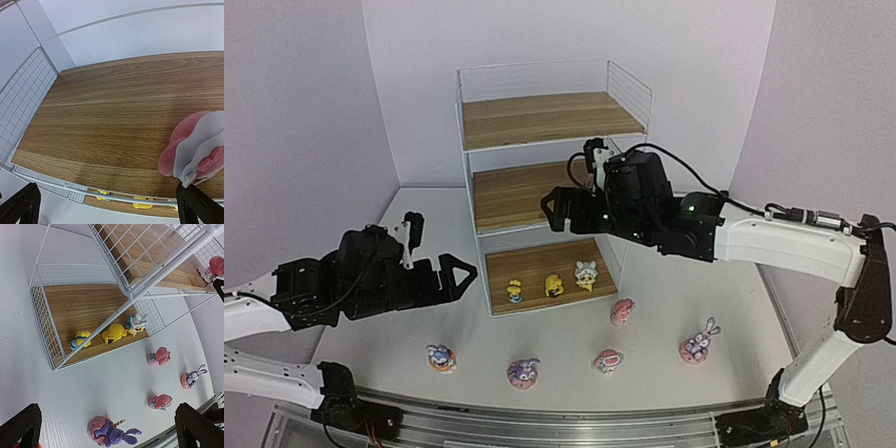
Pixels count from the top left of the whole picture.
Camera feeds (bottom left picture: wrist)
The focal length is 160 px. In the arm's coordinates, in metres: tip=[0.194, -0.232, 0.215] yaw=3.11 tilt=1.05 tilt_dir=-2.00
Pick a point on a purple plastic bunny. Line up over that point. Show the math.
Purple plastic bunny: at (113, 435)
Going straight down, the gripper lands at: (42, 407)
Gap right in the picture ≈ 0.124 m
Gap up in the picture ≈ -0.045 m
Picture right, in the arm's axes = (cos(yaw), sin(yaw)) = (cos(3.11), sin(3.11)) = (-1.000, 0.032)
Picture up, in the arm's axes = (-sin(yaw), cos(yaw)) = (-0.032, -1.000)
Move = gap right × picture right + gap up × picture up = 0.124 × (-1.000, 0.032) + (-0.045) × (-0.032, -1.000) = (-0.123, 0.049) m
New position = tip + move = (0.194, -0.232) + (-0.123, 0.049) = (0.071, -0.183) m
Distance to move = √((-0.123)² + 0.049²) = 0.132 m
Lined up before the move (within 0.02 m)? 0.132 ≥ 0.02, so no
